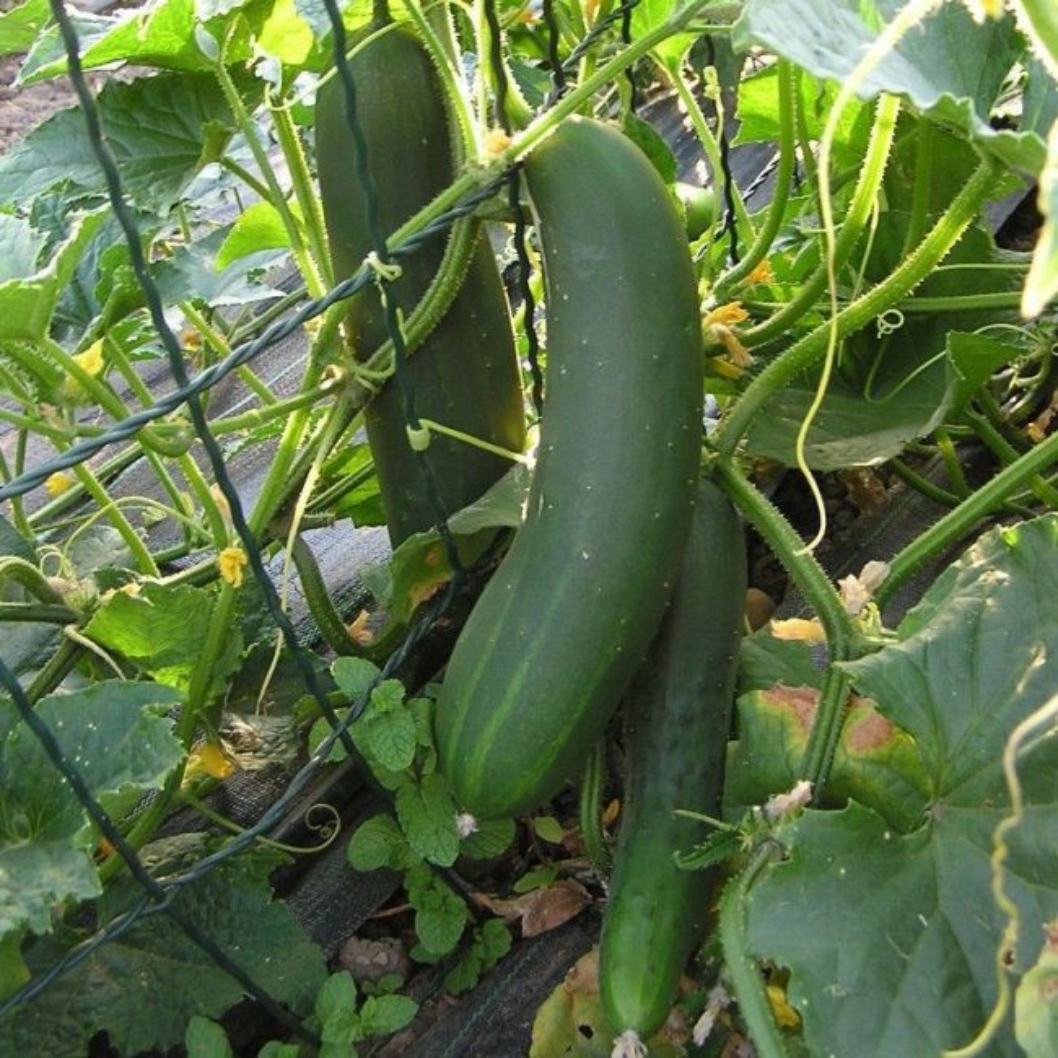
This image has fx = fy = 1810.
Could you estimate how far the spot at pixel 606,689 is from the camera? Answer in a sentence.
The distance from the camera to the spot at pixel 606,689 comes out to 0.659 m.
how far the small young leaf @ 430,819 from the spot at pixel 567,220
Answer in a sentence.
distance from the small young leaf @ 430,819 to the spot at pixel 567,220 is roughly 0.237 m
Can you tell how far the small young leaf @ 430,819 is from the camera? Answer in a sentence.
The small young leaf @ 430,819 sits 0.706 m from the camera.
